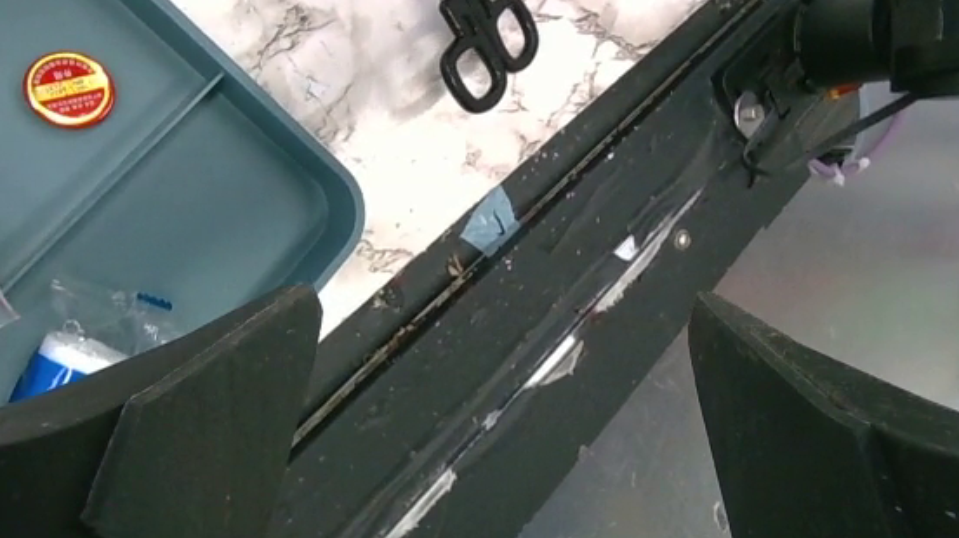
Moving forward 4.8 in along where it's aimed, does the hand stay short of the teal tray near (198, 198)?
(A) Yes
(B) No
B
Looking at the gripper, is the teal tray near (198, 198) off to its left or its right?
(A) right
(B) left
B
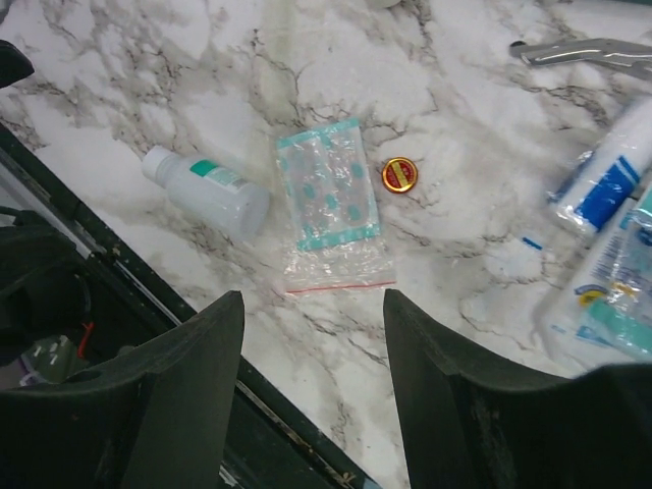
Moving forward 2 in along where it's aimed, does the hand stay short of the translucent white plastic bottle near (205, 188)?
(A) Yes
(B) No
A
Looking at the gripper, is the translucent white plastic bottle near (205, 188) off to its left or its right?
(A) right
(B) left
B
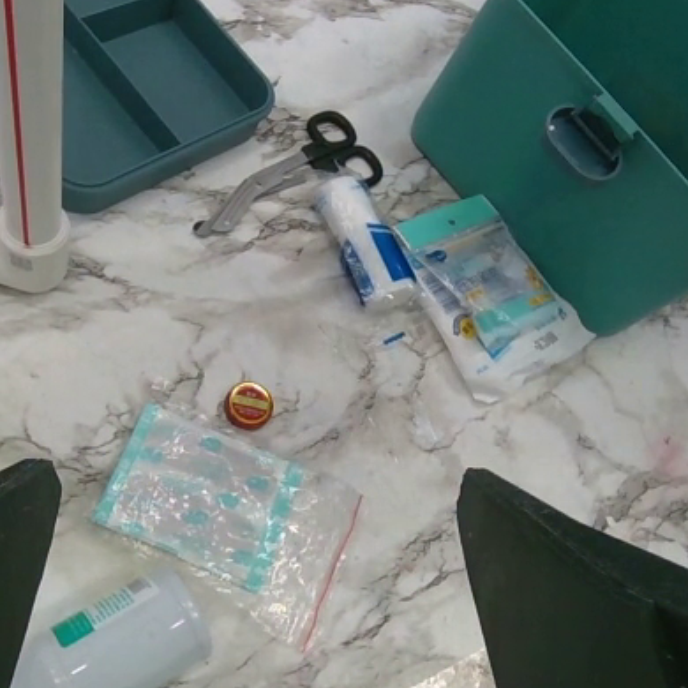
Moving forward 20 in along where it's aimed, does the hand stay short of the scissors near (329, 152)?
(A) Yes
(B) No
B
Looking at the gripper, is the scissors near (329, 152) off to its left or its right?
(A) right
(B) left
A
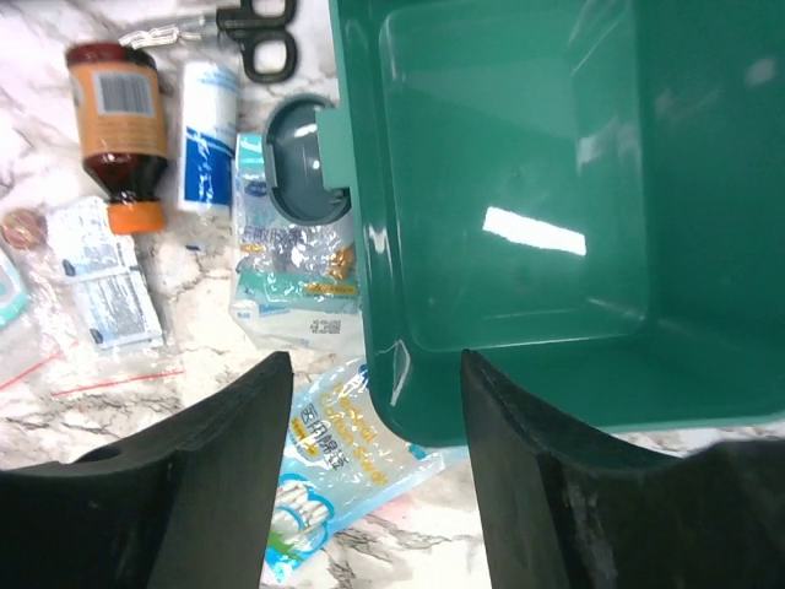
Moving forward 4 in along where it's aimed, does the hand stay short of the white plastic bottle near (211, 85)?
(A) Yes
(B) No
A
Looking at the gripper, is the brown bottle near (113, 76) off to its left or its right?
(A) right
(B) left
B
